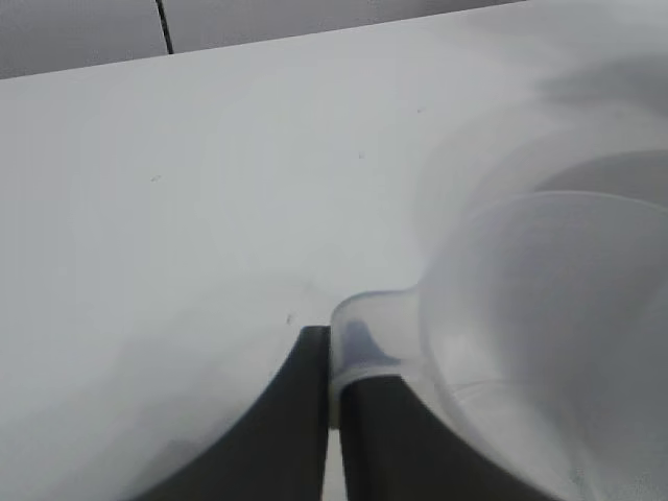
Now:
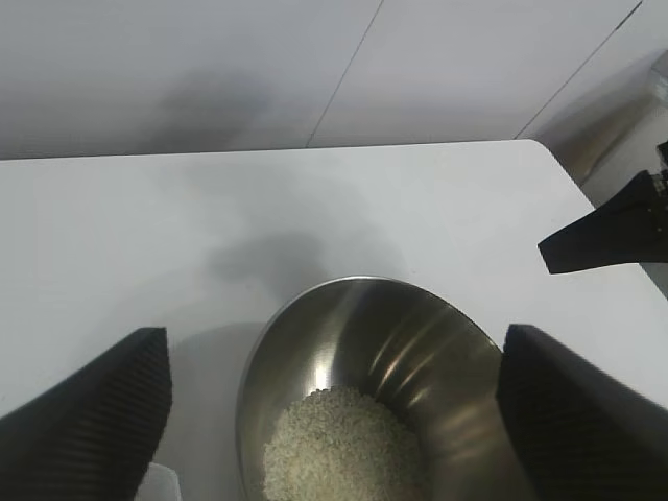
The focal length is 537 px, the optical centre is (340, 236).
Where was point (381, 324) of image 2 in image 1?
out of view
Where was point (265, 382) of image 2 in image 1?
out of view
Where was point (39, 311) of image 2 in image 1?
[336, 143]
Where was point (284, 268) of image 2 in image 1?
[638, 77]
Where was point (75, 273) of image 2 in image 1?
[366, 107]
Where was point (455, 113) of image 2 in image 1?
out of view
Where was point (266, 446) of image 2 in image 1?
out of view
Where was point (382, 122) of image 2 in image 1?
out of view
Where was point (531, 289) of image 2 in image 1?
out of view
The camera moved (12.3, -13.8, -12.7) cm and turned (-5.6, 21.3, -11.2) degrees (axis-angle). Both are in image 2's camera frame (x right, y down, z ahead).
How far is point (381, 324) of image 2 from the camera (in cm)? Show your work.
Same point in image 1: out of view, so can't triangulate
Depth by eye ≈ 41.7 cm
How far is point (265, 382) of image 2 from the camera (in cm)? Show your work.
Same point in image 1: out of view, so can't triangulate
Depth by eye ≈ 37.6 cm
